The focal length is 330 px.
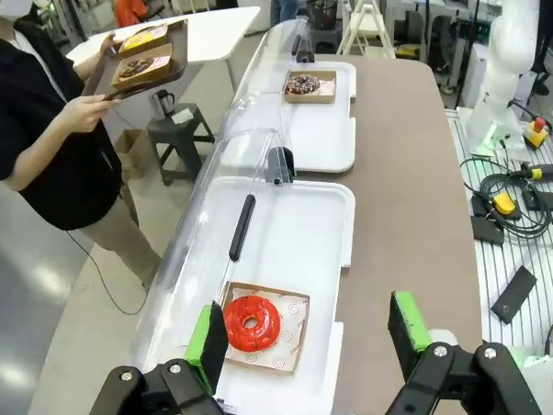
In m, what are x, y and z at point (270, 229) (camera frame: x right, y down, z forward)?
(-0.011, 0.041, 0.629)

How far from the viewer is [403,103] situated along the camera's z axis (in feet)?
2.734

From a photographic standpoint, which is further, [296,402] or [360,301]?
[360,301]

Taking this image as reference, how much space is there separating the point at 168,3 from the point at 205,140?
2843mm

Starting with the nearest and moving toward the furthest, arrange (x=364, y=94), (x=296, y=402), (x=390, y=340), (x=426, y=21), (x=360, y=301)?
1. (x=296, y=402)
2. (x=390, y=340)
3. (x=360, y=301)
4. (x=364, y=94)
5. (x=426, y=21)

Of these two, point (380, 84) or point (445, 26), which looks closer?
point (380, 84)

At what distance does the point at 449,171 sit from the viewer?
67.8cm

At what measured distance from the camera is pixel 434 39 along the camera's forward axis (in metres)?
2.333

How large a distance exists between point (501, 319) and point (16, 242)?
2.751m

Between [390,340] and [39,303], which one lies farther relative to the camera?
[39,303]

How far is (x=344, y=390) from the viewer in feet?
1.459

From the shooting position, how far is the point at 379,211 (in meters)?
0.636

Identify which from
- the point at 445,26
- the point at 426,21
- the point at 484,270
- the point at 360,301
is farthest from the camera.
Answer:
the point at 445,26

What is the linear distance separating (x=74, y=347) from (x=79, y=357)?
0.231 ft

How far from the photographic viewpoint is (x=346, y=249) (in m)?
0.564

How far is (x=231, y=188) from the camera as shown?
46.4 centimetres

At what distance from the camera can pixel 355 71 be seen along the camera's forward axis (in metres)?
0.898

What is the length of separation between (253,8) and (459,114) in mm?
1108

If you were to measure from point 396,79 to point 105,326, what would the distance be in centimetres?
168.3

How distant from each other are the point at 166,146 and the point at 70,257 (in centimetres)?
93.8

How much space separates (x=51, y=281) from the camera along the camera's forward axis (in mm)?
1676

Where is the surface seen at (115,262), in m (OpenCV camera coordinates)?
(-0.908, 0.307, 1.712)

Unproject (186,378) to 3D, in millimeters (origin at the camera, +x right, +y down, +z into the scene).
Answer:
(-29, 55, 95)
